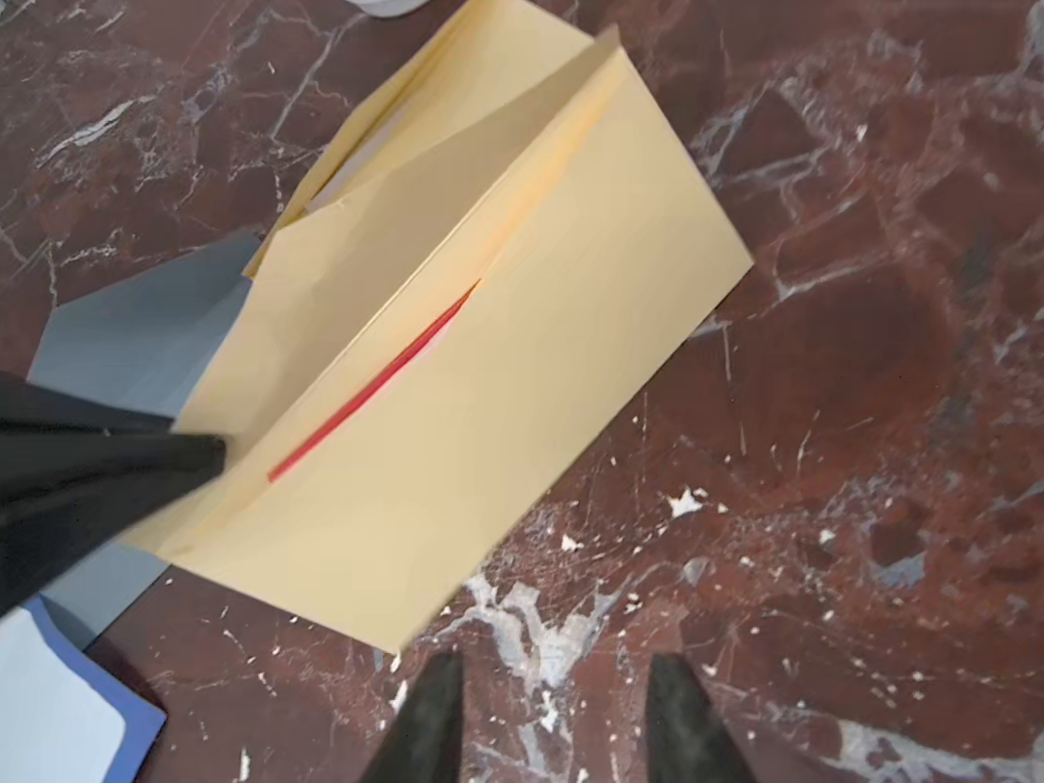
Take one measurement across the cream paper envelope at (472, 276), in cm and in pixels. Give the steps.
Physical size ≈ 21.1 cm
Edges: (202, 573), (646, 87)
Size in pixels = √((646 − 202)² + (573 − 87)²) = 658 px
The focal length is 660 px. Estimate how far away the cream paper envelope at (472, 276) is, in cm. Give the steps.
Depth = focal length × physical size / size in pixels = 660 × 21.1 / 658 = 21.2 cm
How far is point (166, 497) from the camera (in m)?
0.20
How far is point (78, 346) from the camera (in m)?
0.43
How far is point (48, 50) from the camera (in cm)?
58.1
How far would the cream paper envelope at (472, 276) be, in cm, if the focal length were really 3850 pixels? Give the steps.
Depth = focal length × physical size / size in pixels = 3850 × 21.1 / 658 = 123.5 cm
